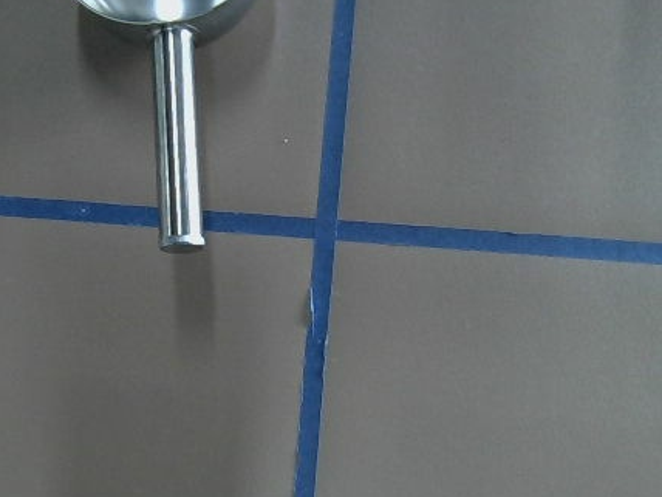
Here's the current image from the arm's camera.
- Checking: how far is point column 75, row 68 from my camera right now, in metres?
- Roughly 0.348 metres from the viewpoint.
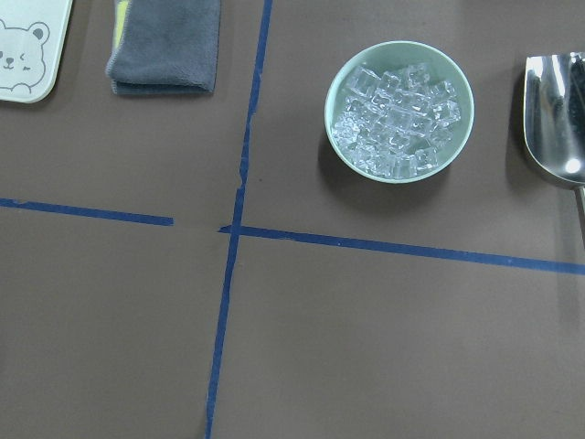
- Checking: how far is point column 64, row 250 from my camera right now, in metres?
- Roughly 0.487 metres from the viewpoint.
